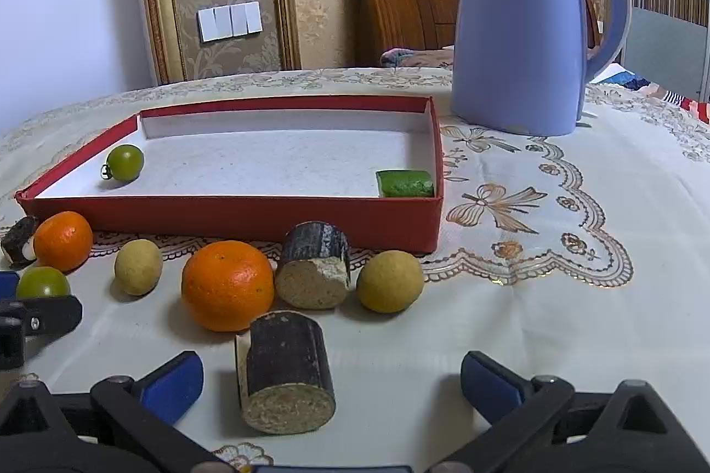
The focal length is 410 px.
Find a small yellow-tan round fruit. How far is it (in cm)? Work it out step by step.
Location: (390, 280)
Opposite edges: (357, 281), (422, 281)
Size in the image = 422 - 357 = 65 px
Physical size ≈ 2.9 cm
Distance from the camera = focal length · physical size / size in the image = 410 · 2.9 / 65 = 18.3 cm
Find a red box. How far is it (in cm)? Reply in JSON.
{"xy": [240, 169], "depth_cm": 32.4}
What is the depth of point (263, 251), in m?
0.234
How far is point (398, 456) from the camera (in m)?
0.128
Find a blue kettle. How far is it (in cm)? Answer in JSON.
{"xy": [521, 65], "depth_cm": 33.7}
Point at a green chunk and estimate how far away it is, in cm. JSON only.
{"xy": [396, 184], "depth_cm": 22.3}
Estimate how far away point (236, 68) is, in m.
1.022
